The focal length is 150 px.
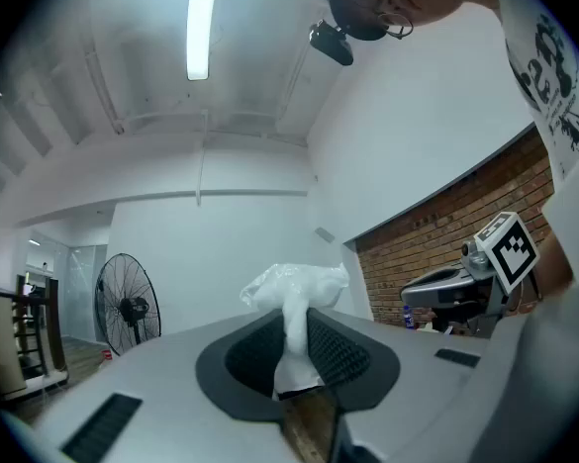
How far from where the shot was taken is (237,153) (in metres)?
1.962

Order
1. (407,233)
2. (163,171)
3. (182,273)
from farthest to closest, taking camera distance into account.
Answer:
1. (163,171)
2. (182,273)
3. (407,233)

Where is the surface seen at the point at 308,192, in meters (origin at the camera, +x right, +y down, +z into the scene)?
(0.258, -0.543, 2.026)

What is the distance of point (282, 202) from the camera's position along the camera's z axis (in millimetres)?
1901

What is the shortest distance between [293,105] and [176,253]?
246.7cm

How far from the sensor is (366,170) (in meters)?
1.354

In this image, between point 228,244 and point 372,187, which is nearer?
point 372,187

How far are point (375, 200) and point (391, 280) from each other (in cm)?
79.6

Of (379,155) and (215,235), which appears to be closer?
(379,155)

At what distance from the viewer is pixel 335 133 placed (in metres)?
1.789

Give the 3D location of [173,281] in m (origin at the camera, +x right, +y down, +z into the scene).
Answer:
(-1.144, 0.481, 1.227)

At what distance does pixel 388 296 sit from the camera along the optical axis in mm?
1250

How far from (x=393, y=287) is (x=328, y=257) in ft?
2.637

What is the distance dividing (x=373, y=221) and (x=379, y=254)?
37.7 centimetres

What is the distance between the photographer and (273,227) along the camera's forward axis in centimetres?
173.5

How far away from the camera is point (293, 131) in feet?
7.440

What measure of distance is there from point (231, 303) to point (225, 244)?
1.957ft

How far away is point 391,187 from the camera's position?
110.2 cm

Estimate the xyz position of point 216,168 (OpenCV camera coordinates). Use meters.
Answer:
(-0.950, -0.820, 1.772)

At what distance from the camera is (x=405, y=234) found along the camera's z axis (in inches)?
44.09

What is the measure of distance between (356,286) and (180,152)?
288.8cm

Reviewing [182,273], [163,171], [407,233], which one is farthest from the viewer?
[163,171]

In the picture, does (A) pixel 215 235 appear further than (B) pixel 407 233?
Yes
